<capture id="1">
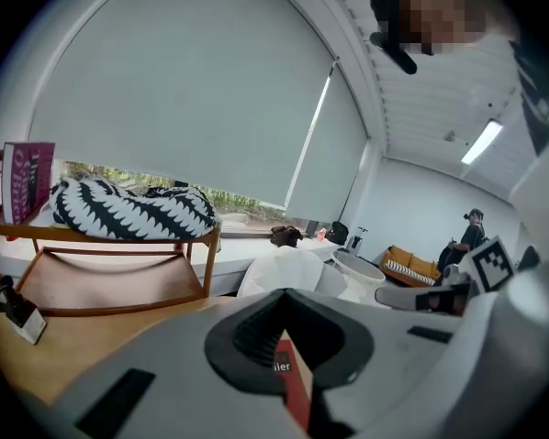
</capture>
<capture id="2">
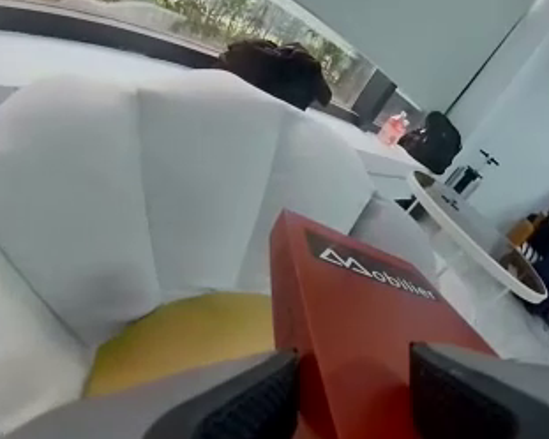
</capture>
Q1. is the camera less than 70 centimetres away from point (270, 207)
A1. Yes

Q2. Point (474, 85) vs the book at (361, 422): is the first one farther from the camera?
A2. Yes

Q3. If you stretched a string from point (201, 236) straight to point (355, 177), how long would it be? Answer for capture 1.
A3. 282.1 centimetres

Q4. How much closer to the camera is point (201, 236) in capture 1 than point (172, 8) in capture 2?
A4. 32.1 centimetres

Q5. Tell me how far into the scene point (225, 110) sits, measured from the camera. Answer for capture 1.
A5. 62.8 centimetres

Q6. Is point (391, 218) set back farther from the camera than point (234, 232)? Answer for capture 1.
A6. Yes

